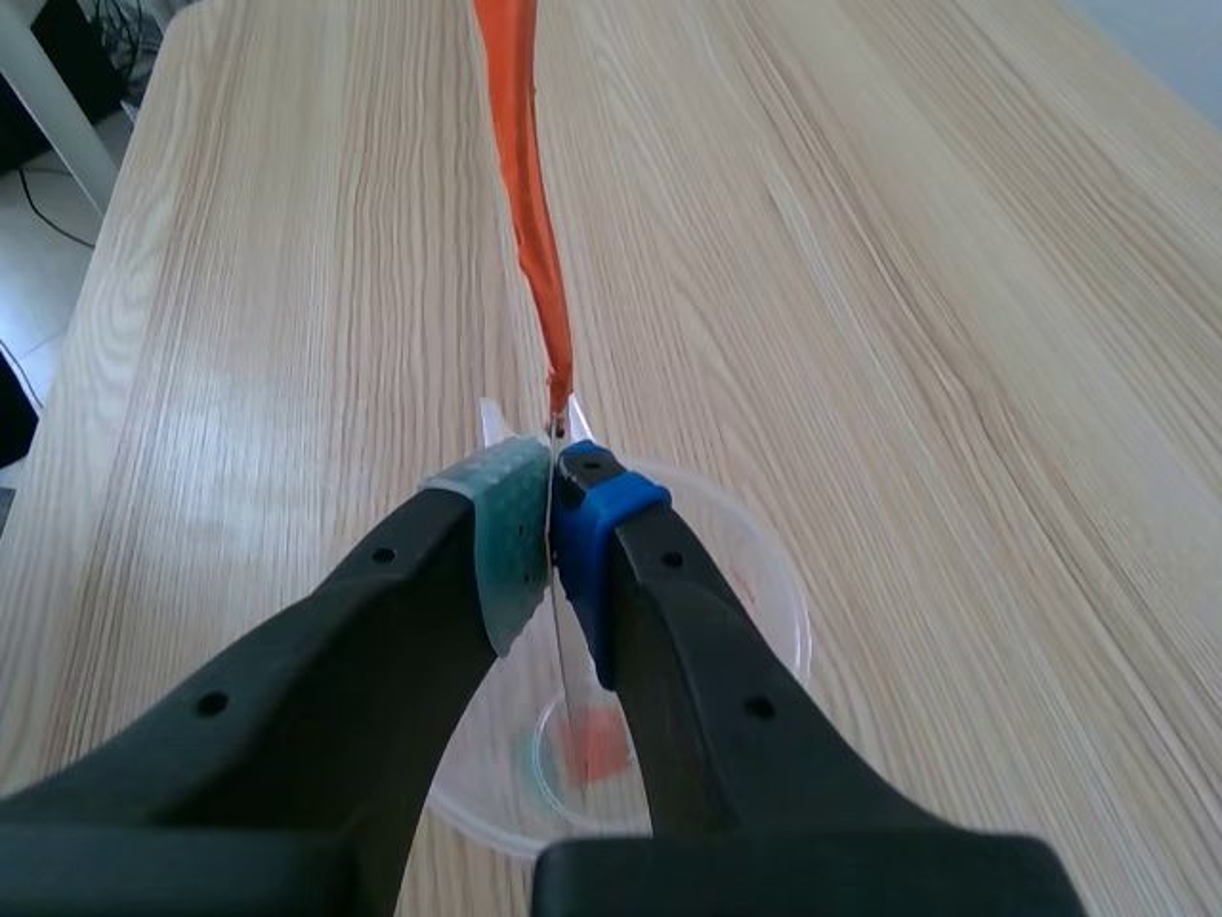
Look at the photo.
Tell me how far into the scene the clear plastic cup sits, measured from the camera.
22.9 cm
